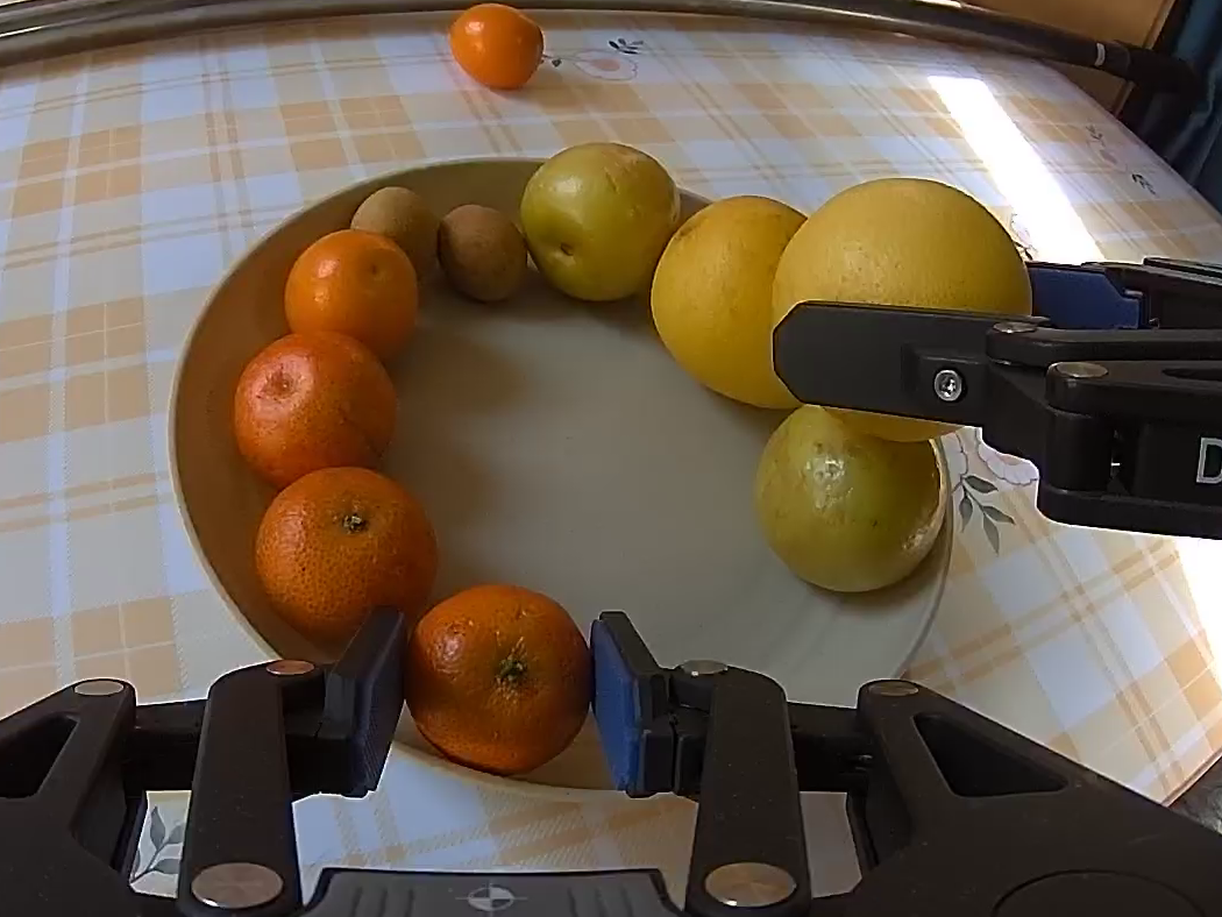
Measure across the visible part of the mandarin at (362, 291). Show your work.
Physical span ~ 3.3 cm
Endpoints: (291, 269), (416, 308)
Span in pixels = sqrt((416 - 291)**2 + (308 - 269)**2) = 131 px
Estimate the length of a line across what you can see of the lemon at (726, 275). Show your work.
Physical span ~ 5.2 cm
Endpoints: (721, 394), (730, 199)
Span in pixels = sqrt((730 - 721)**2 + (394 - 199)**2) = 195 px
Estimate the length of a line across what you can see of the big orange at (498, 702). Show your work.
Physical span ~ 3.1 cm
Endpoints: (498, 584), (498, 773)
Span in pixels = 773 - 584 = 189 px
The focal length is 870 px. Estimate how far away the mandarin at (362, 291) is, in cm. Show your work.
Distance from the camera = focal length * physical span / span in pixels = 870 * 3.3 / 131 = 21.9 cm
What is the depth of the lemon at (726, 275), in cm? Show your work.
Distance from the camera = focal length * physical span / span in pixels = 870 * 5.2 / 195 = 23.2 cm
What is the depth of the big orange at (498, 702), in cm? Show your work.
Distance from the camera = focal length * physical span / span in pixels = 870 * 3.1 / 189 = 14.3 cm
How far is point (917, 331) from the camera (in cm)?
13.0
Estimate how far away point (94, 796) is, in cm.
7.3
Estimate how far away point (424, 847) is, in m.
0.162
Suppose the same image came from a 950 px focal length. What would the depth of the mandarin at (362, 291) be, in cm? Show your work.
Distance from the camera = focal length * physical span / span in pixels = 950 * 3.3 / 131 = 23.9 cm
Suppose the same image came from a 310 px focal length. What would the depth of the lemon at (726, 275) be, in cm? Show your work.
Distance from the camera = focal length * physical span / span in pixels = 310 * 5.2 / 195 = 8.3 cm
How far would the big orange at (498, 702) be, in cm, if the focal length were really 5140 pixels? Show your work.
Distance from the camera = focal length * physical span / span in pixels = 5140 * 3.1 / 189 = 84.3 cm
